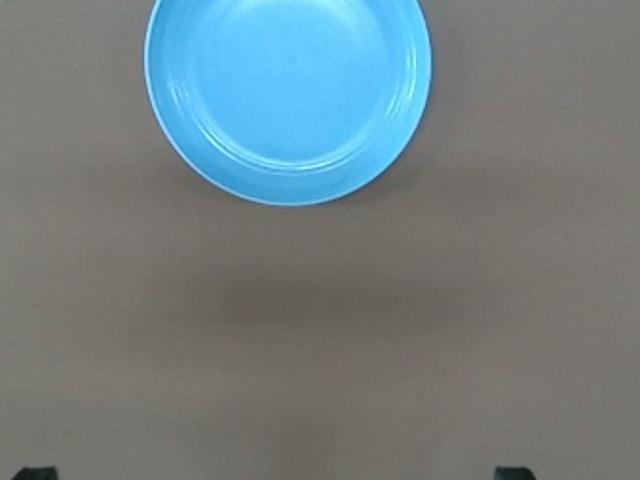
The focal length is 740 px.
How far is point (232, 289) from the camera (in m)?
0.576
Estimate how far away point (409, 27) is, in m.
0.503
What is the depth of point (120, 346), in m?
0.592
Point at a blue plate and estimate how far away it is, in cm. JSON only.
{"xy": [287, 36], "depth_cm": 51.9}
